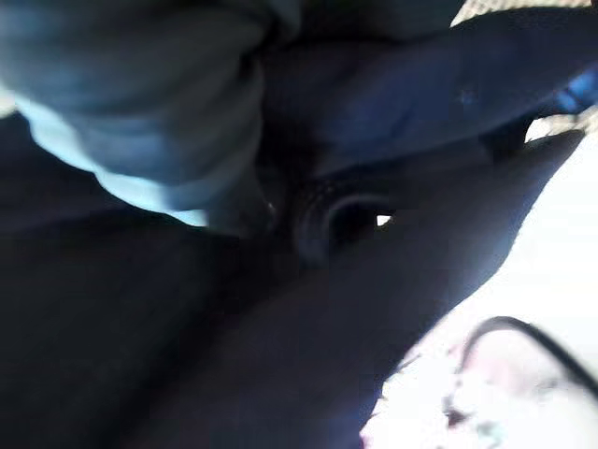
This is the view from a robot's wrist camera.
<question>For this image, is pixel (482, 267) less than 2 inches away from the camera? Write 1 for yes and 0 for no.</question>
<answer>0</answer>
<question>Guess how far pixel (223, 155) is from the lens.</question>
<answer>Approximately 2.9 inches.</answer>
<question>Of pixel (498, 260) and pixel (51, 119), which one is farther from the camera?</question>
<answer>Pixel (498, 260).</answer>
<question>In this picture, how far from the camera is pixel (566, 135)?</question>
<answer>Approximately 4.1 inches.</answer>
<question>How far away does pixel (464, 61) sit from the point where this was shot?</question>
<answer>Approximately 4.1 inches.</answer>
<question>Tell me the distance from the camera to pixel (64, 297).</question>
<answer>Approximately 3.5 inches.</answer>
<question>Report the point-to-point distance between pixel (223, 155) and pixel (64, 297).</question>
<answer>Approximately 2.6 inches.</answer>
